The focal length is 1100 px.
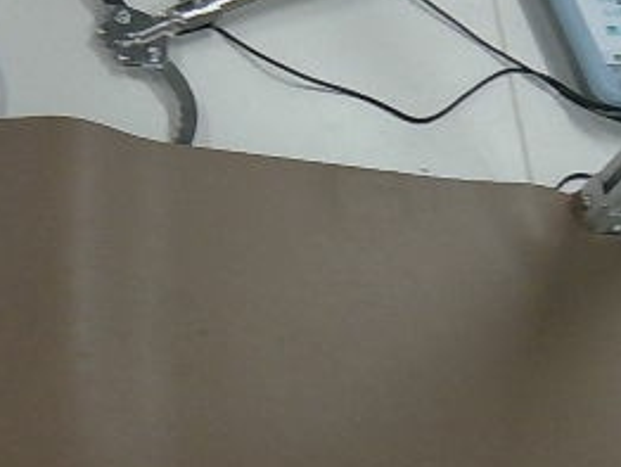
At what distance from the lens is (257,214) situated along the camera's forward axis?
2.005 feet

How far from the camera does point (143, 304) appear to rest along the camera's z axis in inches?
22.09

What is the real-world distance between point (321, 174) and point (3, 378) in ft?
0.70

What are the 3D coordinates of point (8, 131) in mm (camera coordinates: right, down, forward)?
(-153, -51, 587)

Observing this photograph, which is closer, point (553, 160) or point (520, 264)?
point (520, 264)

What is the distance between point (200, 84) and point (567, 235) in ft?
0.92

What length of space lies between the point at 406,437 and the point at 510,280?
0.13m

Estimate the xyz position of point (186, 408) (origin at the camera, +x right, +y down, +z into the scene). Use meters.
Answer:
(-0.060, 0.085, 0.538)

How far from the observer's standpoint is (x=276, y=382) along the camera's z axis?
0.56 meters

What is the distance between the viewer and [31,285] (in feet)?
1.80

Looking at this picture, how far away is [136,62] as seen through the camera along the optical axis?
0.77m

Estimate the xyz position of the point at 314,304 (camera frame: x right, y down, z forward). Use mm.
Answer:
(2, 38, 593)

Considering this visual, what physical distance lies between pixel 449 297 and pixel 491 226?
0.06 m

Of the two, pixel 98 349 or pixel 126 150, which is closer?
pixel 98 349

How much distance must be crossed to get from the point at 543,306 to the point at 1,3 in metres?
0.41

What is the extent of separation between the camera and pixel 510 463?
0.58 meters

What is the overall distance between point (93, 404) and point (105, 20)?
0.34 metres

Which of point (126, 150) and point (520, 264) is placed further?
point (520, 264)

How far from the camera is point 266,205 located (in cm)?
61.6

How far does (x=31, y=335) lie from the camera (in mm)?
535

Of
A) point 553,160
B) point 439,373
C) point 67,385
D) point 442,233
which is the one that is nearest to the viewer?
point 67,385

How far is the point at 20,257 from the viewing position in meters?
0.55

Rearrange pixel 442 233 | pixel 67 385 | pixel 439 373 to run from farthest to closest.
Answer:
pixel 442 233 > pixel 439 373 > pixel 67 385
